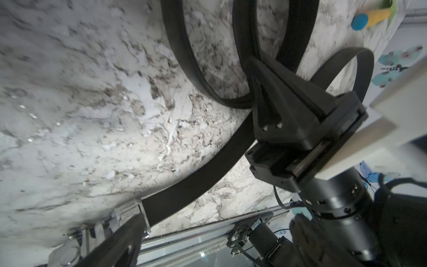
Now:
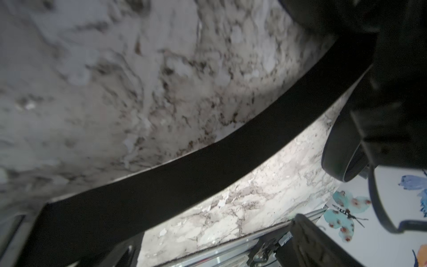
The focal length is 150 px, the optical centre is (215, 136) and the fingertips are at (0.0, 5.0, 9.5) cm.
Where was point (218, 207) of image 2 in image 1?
[203, 195]
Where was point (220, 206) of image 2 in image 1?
[205, 195]
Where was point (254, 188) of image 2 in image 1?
[226, 183]
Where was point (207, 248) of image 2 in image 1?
[197, 226]
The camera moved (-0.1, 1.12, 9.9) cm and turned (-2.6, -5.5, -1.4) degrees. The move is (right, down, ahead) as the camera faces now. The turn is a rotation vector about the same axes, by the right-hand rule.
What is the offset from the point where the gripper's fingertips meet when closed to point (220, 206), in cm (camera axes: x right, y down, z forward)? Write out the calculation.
Same point in image 1: (205, 195)
Lens distortion: small, but non-square pixels can throw off triangulation
Depth ≈ 15.8 cm
Right of the camera ≈ 0.6 cm
Down from the camera ≈ 7.0 cm
Offset = (right, down, depth) - fingertips = (0.6, 7.0, 15.8) - (0.0, 5.0, 9.5) = (0.6, 2.0, 6.3) cm
Between the fingers? no
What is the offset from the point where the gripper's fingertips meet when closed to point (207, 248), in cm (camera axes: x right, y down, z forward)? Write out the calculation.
Same point in image 1: (197, 226)
Lens distortion: small
Without the rotation = (197, 226) rotated by (2.6, 5.5, 1.4) degrees = (210, 216)
Shift in y = 216 - 248 = -32 px
Pixels from centre = 216 - 136 = 80 px
Depth = (focal length × move down - pixels from centre × move ahead) / shift = (150 × 1.12 - 80 × 9.9) / (-32) = (168 - 792) / (-32) = -624 / (-32) = 19.5 cm
Right of the camera ≈ -1.0 cm
Down from the camera ≈ 13.8 cm
Offset = (right, down, depth) - fingertips = (-1.0, 13.8, 19.5) - (0.0, 5.0, 9.5) = (-1.0, 8.8, 10.0) cm
Between the fingers? no
